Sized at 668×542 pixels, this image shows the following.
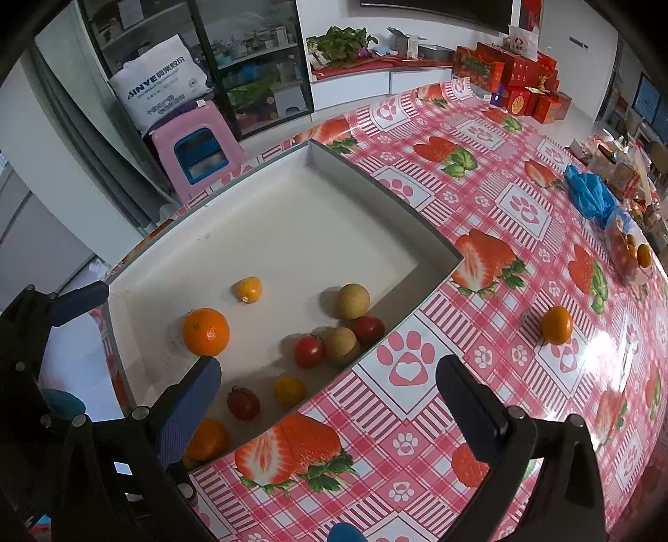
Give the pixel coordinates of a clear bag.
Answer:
[624, 252]

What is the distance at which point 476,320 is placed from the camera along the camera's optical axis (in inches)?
7.60

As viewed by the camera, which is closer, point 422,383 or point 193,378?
point 193,378

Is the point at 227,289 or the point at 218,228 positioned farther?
the point at 218,228

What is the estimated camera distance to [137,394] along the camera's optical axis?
6.37 inches

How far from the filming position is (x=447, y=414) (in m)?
0.163

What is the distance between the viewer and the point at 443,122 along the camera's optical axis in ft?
1.082

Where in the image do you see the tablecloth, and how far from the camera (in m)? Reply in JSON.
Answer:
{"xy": [479, 200], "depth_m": 0.250}

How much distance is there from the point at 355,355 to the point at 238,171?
0.740 feet

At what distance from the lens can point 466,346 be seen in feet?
0.606

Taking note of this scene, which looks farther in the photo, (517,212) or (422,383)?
(517,212)

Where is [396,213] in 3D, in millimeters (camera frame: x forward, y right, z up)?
(221, 63, 65)

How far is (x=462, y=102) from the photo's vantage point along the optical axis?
0.362m

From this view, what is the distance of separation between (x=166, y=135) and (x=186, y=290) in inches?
34.46

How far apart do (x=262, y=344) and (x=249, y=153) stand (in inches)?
51.29

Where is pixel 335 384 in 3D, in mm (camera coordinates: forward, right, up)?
(185, 6, -76)

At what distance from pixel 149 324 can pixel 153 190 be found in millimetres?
977

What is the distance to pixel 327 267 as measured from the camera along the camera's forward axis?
22.5 cm

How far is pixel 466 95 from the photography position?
372 millimetres
